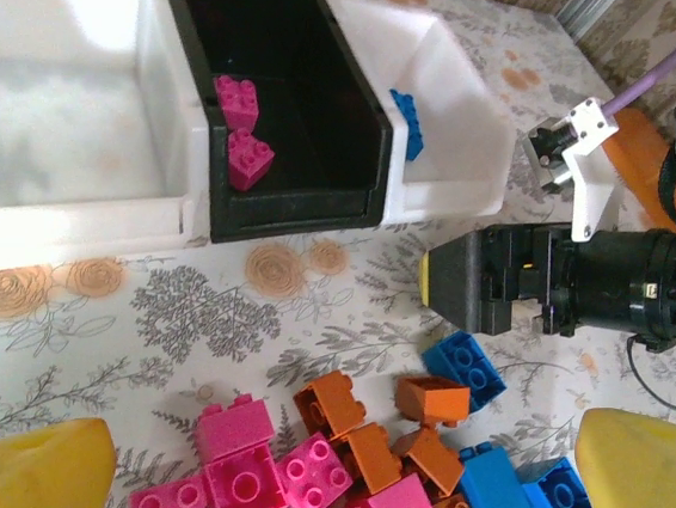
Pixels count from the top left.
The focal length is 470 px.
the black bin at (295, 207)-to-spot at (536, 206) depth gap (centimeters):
17
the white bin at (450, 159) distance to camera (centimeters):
41
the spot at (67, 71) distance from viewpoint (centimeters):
32
